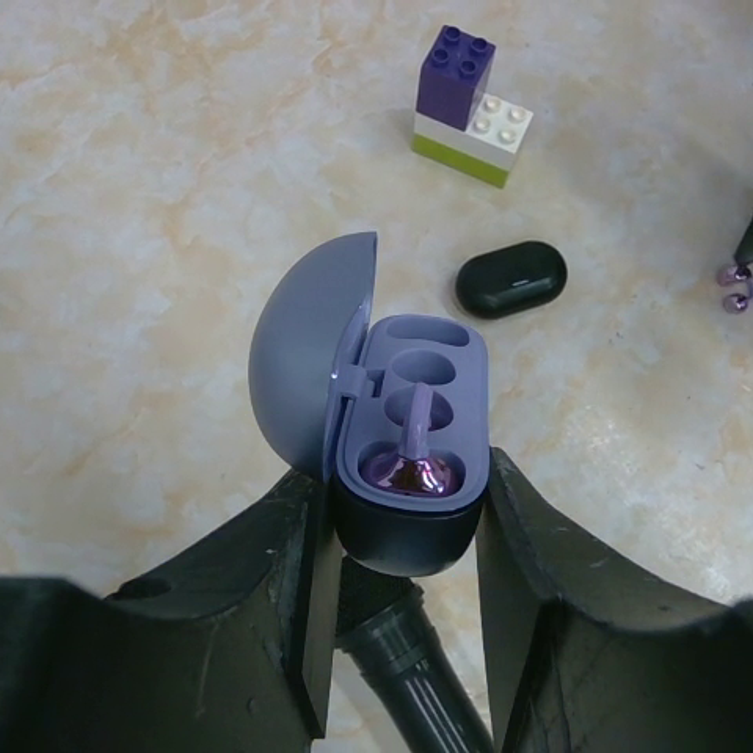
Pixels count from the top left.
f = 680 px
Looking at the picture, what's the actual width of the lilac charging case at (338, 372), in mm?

The physical width of the lilac charging case at (338, 372) comes out to 61 mm.

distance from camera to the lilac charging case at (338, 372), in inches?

Relative to the camera, the lilac charging case at (338, 372) sits at a depth of 4.9 in.

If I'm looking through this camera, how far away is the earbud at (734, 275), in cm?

The earbud at (734, 275) sits 41.5 cm from the camera.

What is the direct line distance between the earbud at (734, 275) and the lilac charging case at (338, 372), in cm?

Taking depth into account, the earbud at (734, 275) and the lilac charging case at (338, 372) are 36.6 cm apart.

